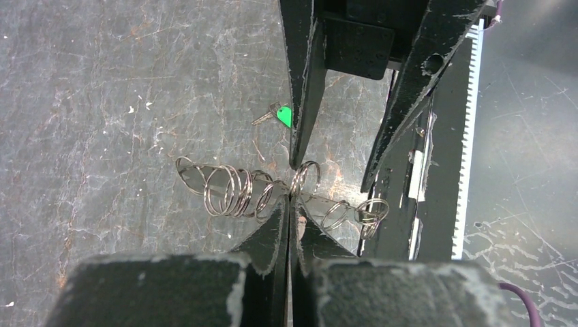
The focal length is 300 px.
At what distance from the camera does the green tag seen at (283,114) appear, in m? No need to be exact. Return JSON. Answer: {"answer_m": 0.42}
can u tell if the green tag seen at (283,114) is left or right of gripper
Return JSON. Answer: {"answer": "left"}
